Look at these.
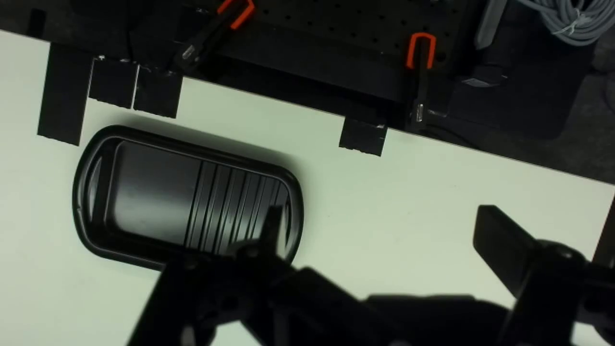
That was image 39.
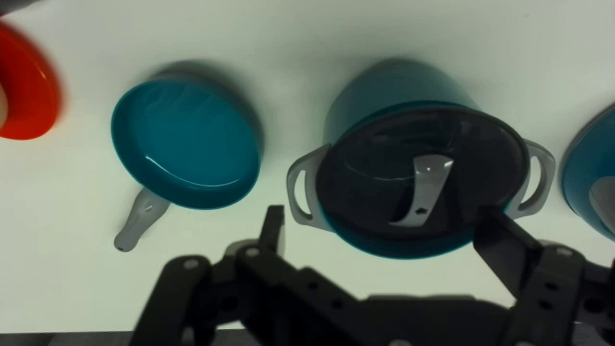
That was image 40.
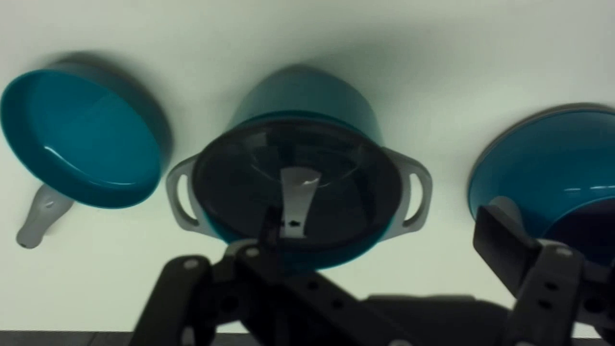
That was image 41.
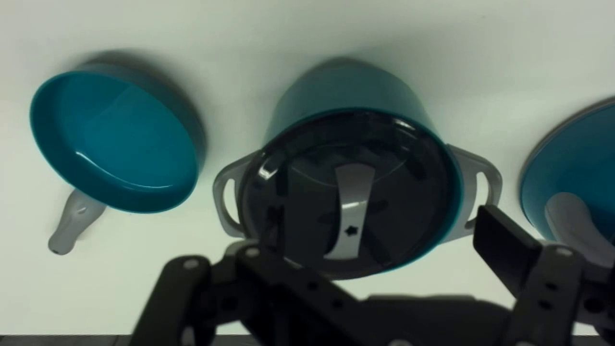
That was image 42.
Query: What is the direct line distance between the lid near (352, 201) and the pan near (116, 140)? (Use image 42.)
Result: 20.5 centimetres.
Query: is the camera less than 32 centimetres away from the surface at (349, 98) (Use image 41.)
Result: Yes.
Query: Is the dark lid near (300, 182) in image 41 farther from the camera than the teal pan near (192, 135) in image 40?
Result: No.
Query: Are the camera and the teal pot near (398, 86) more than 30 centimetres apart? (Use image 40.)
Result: No.
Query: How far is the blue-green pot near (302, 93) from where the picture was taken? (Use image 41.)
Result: 19.4 centimetres.
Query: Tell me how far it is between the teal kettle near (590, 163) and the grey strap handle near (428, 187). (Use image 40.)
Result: 16.0 centimetres.
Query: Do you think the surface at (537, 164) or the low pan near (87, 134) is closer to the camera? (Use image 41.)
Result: The surface at (537, 164).
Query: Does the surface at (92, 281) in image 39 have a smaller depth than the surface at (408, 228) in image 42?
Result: No.
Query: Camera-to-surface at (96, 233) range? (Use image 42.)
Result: 33.1 centimetres.
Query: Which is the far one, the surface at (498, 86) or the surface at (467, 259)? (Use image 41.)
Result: The surface at (467, 259).
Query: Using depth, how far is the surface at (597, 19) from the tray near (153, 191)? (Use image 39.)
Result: 52.9 centimetres.
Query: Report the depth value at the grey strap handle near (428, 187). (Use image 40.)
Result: 17.6 centimetres.
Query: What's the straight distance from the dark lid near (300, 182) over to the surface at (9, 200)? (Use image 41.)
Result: 31.2 centimetres.
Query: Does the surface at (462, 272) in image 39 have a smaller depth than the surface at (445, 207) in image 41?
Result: No.
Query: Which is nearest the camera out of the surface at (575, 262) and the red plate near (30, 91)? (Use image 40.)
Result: The surface at (575, 262).
